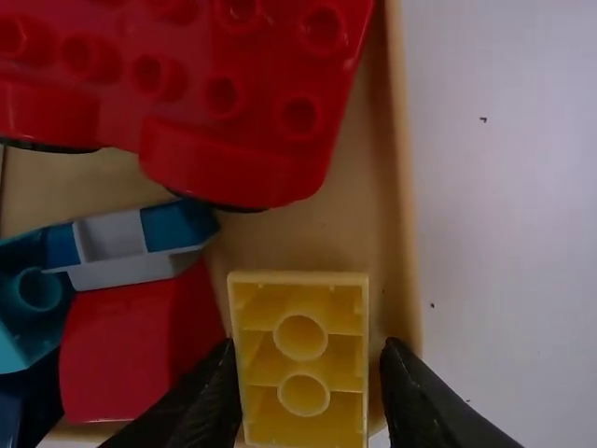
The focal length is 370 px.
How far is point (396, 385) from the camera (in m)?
0.08
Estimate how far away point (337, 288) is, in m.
0.09
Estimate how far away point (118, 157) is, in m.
0.10
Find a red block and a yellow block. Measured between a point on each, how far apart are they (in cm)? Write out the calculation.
Red block: pixel (117, 346), depth ≈ 8.8 cm
Yellow block: pixel (347, 350), depth ≈ 8.7 cm
Offset in the image plane ≈ 5.6 cm
Depth offset = 8.8 − 8.7 = 0.1 cm
Total distance = √(offset in the image plane² + depth offset²) = √(5.6² + 0.1²) = 5.6 cm
